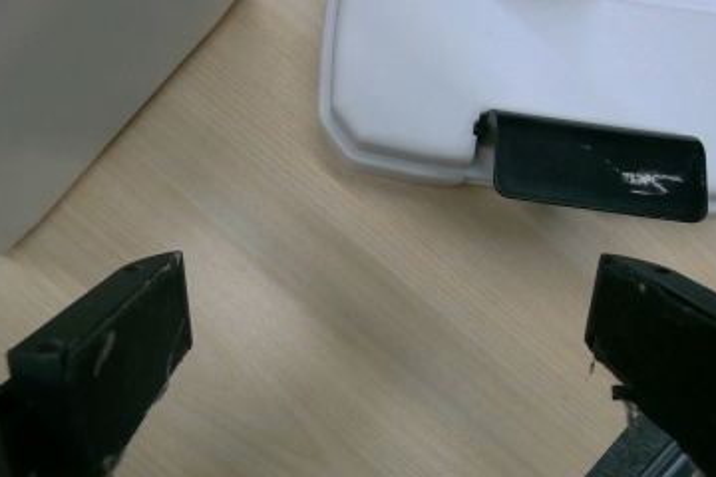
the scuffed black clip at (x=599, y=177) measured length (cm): 6.6
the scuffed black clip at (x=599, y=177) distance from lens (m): 0.131
